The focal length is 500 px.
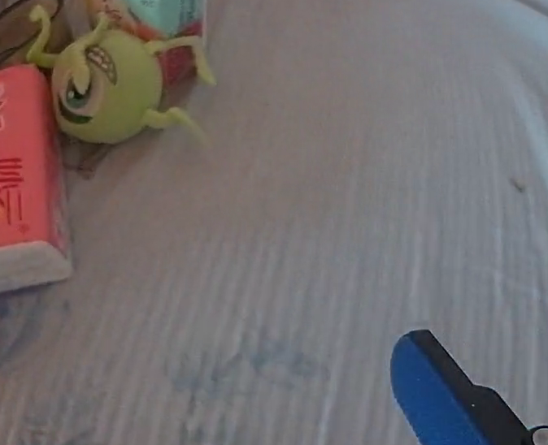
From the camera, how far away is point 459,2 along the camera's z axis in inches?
14.07

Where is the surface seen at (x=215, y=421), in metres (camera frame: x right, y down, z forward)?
(-0.024, 0.091, 0.217)

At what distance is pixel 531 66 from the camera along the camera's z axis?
1.088ft

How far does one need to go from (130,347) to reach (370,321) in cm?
11.7

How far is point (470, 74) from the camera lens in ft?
1.06

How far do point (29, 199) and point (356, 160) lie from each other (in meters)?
0.18

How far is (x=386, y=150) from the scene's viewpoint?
28.9 centimetres

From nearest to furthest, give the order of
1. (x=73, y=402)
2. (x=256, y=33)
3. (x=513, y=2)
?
(x=73, y=402)
(x=256, y=33)
(x=513, y=2)

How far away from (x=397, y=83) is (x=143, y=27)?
165mm

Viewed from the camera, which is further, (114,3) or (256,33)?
(256,33)

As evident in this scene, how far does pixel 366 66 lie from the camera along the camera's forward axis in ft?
1.04

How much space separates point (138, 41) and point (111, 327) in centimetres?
14.9

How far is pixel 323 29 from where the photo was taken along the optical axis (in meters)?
0.33

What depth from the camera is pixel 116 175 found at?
0.881ft

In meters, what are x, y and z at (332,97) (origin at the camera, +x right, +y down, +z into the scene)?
(0.038, -0.076, 0.304)

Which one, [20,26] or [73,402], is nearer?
[73,402]

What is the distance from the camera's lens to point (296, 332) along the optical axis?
23.8 centimetres

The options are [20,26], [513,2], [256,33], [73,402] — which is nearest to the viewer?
[73,402]

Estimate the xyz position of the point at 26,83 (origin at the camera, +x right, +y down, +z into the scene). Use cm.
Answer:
(-13.0, -7.4, 23.6)

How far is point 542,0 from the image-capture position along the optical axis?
36.4 cm

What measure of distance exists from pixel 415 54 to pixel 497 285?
0.17 metres

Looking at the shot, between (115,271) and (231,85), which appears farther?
(231,85)

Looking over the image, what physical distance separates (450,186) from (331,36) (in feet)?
0.44
